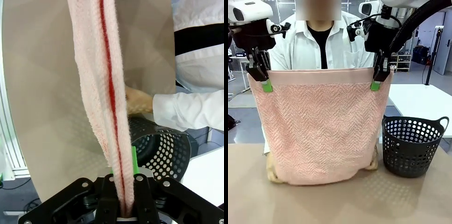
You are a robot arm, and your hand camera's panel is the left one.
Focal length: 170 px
### What is the Euclidean distance between point <180, 147> and the basket seen at <163, 145>? Measure in centimetres.
10.0 cm

### What is the Euclidean distance between point <38, 150> and point <52, 46>? Measure in centimetres.
35.6 cm

### What is the Euclidean distance between point <64, 95> and point <5, 151>? Measure in centimetres.
42.7 cm

### What is the Euclidean distance between point <152, 158> and point <24, 192>? Measure in centimetres.
163.3 cm

### the depth at the basket seen at <163, 145>? Measure in centimetres.
60.1 cm

### What is the distance between the camera and point <38, 150>? Measure in centimetres.
54.8 cm

### Give me the depth of point <5, 151>. Measure in centimetres.
64.7 cm

